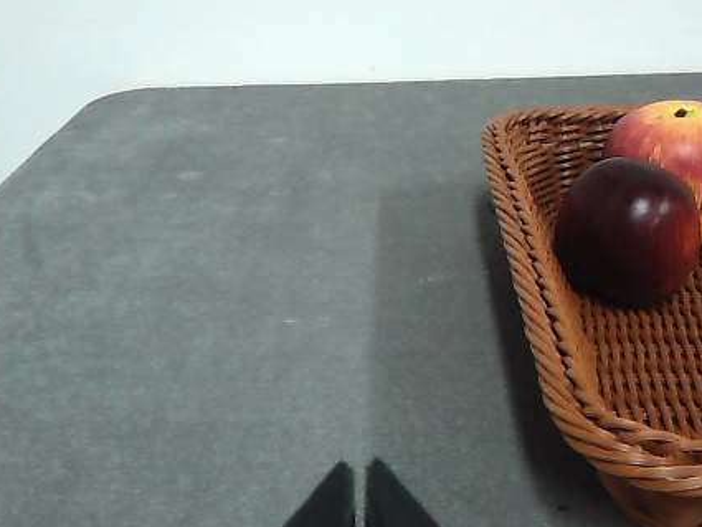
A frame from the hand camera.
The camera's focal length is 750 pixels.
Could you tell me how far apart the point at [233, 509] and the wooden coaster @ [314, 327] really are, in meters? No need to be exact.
The camera can't see the wooden coaster from here.

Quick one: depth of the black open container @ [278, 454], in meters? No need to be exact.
The camera can't see the black open container from here.

